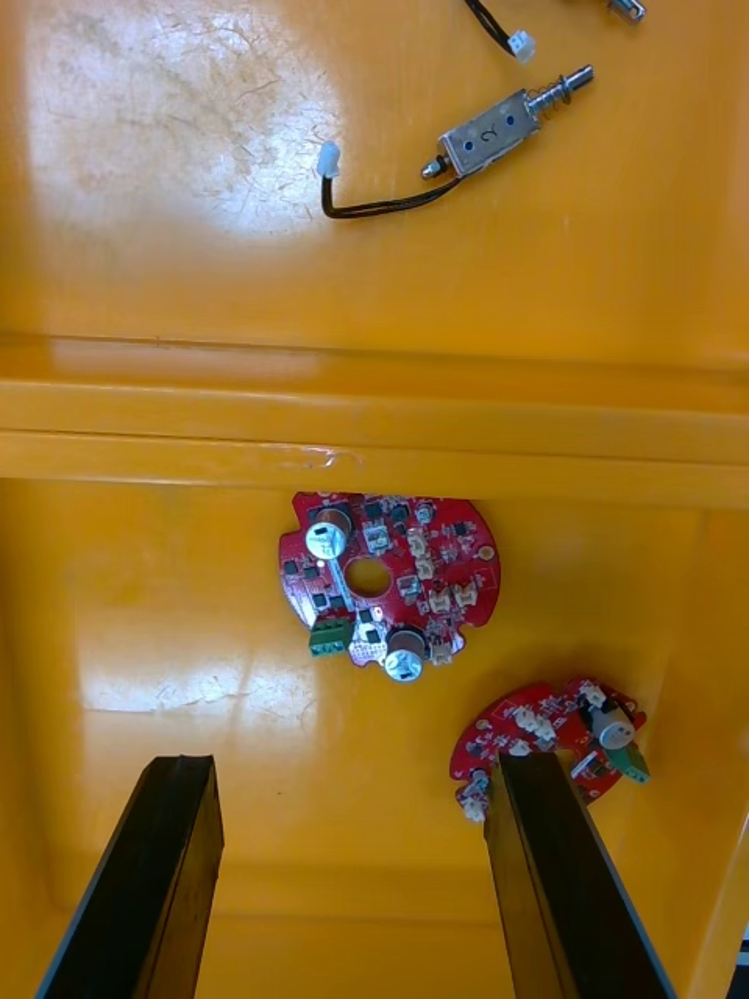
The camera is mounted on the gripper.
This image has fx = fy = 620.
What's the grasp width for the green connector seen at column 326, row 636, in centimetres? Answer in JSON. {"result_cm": 1.7}
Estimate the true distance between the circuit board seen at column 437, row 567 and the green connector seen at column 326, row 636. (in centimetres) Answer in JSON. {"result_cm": 5.5}
